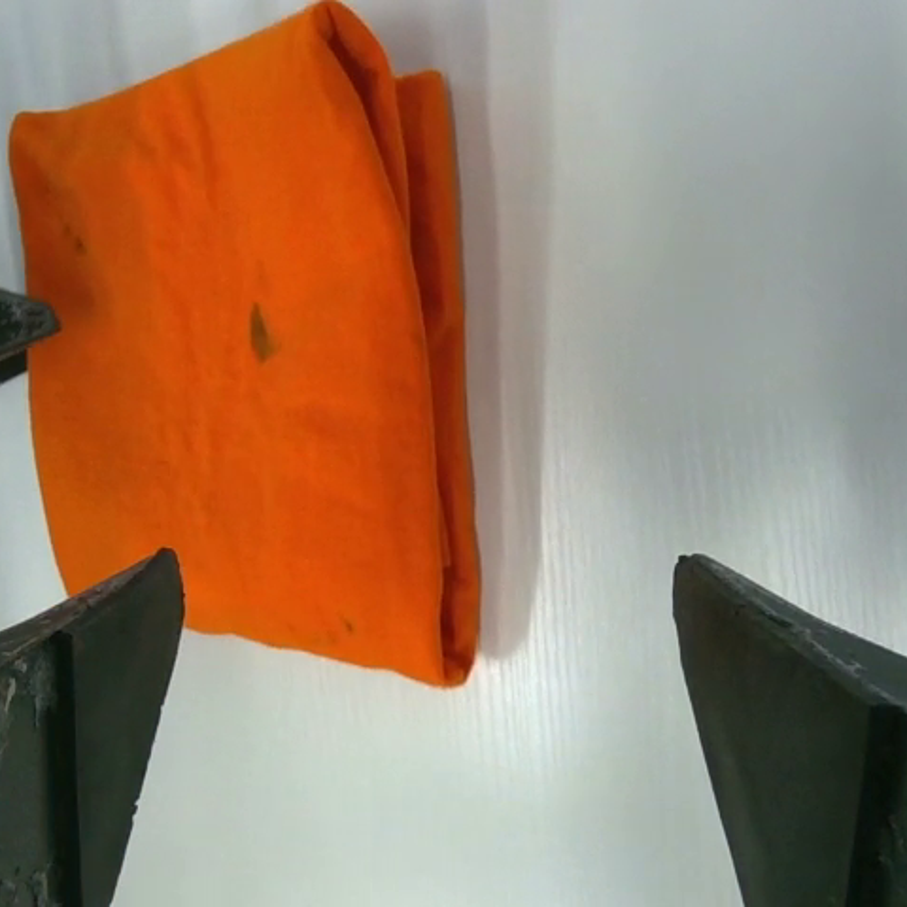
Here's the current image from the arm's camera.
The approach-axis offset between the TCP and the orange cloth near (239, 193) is 17.1 cm.
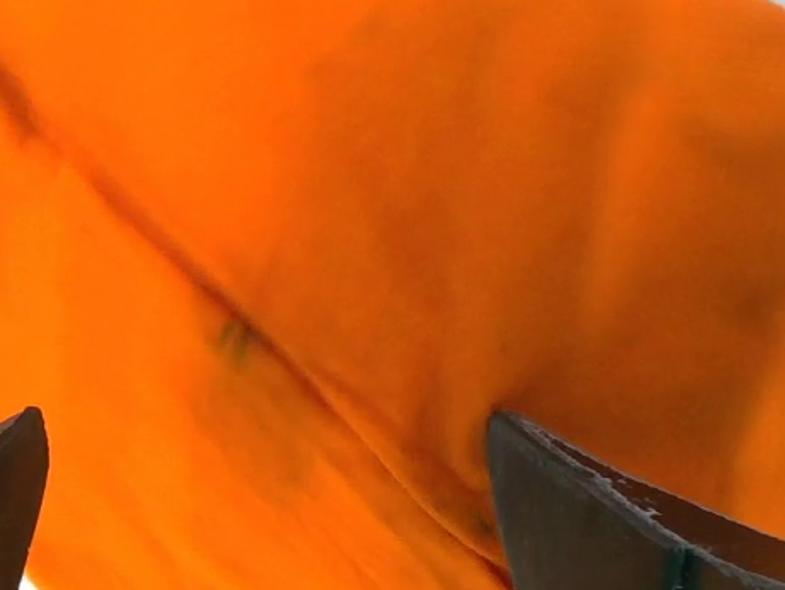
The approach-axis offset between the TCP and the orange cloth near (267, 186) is 4.4 cm.
